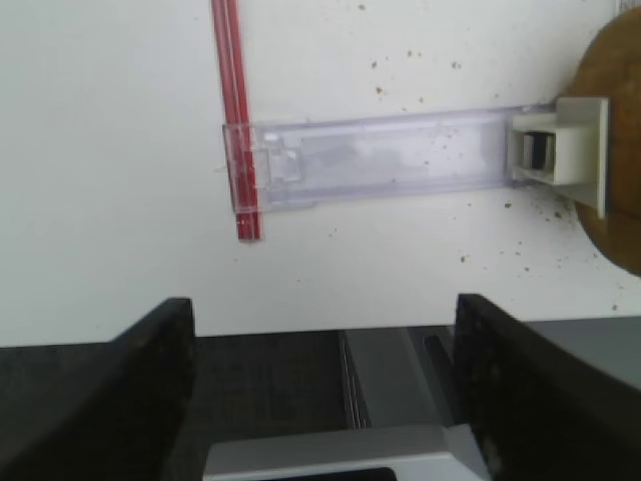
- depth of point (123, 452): 8.2 centimetres
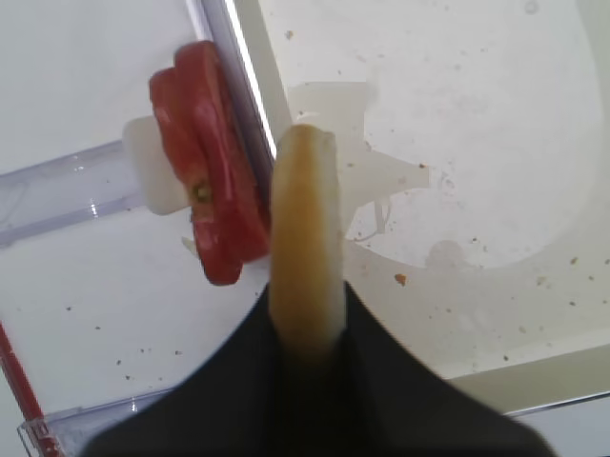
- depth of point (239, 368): 7.6 centimetres
